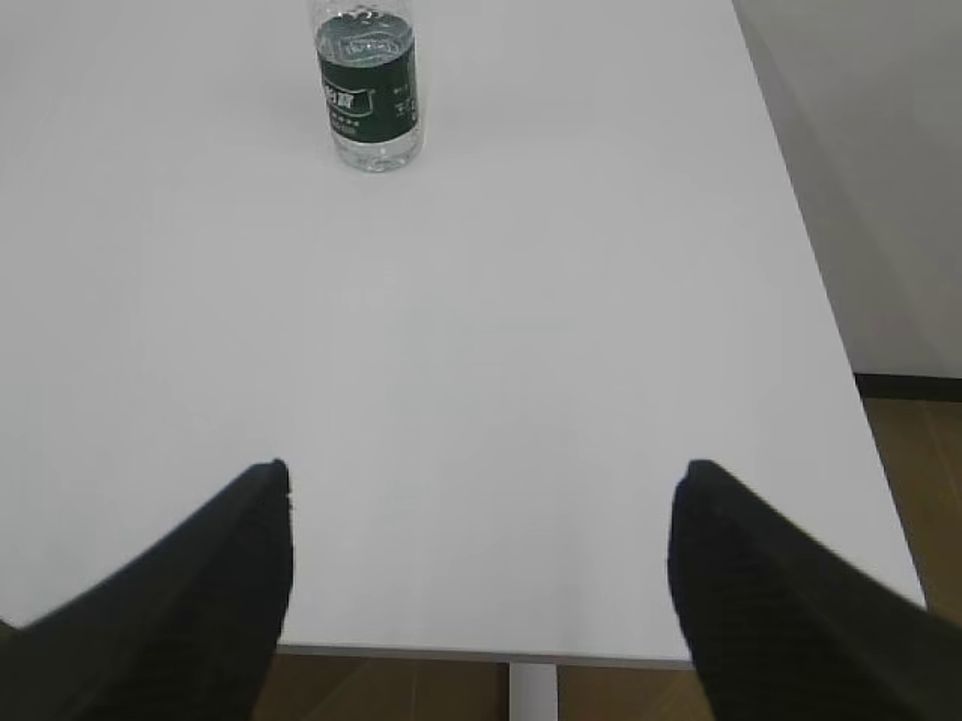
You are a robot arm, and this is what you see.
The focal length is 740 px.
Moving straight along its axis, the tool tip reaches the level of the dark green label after 358 mm.
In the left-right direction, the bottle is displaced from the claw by 55 mm left.
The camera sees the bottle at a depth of 414 mm.
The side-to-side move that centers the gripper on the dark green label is 55 mm left.
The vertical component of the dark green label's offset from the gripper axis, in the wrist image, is 17 mm up.
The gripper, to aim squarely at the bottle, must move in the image up.
